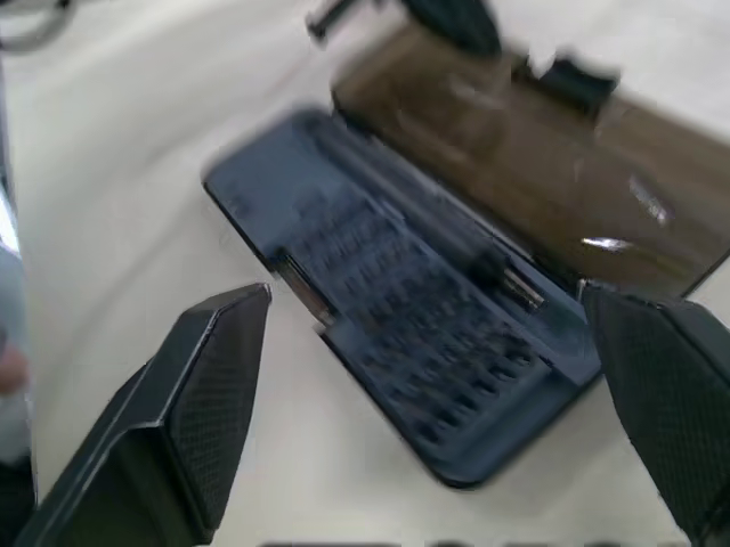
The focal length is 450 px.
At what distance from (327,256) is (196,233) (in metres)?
0.085

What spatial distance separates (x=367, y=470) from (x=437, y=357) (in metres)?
0.046

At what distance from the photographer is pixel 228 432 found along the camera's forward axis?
0.075 metres

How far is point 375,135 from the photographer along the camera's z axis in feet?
0.764

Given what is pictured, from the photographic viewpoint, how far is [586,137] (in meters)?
0.201

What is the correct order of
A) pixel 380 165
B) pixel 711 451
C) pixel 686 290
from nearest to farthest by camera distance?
pixel 711 451 → pixel 686 290 → pixel 380 165

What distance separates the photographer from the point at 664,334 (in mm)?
72

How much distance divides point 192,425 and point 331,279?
13.0cm

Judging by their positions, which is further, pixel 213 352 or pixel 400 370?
pixel 400 370

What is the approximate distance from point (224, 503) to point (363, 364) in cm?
9.7

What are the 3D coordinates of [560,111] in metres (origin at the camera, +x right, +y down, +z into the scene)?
(0.095, -0.077, 0.211)

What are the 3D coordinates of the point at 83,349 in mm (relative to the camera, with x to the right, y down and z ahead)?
(-133, 37, 214)

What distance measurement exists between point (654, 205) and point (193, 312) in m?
0.181

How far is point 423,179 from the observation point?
8.32 inches

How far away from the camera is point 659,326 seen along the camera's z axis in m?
0.073

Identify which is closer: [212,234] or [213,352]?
[213,352]

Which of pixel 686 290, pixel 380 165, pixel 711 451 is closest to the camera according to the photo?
pixel 711 451

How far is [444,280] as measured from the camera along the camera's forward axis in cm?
18.0

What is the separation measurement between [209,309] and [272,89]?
0.256 metres

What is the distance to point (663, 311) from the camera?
2.91 inches

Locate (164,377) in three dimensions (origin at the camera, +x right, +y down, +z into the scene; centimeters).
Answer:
(-2.7, 1.5, 6.2)

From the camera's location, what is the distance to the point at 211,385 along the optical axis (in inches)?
2.71

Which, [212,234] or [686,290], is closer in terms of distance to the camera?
[686,290]
